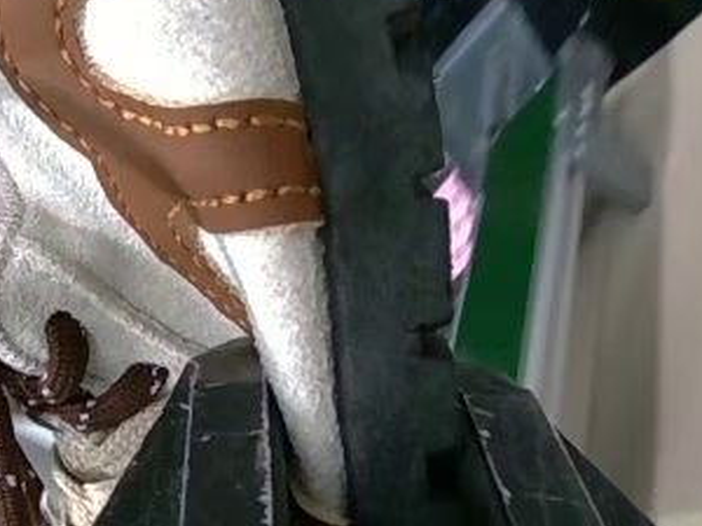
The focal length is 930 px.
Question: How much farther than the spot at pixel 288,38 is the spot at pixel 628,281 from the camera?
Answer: 447 mm

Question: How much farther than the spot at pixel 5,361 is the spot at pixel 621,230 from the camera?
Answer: 439 mm

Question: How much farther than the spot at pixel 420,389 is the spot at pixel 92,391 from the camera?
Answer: 43 mm

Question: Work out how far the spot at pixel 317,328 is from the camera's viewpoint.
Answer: 79 mm

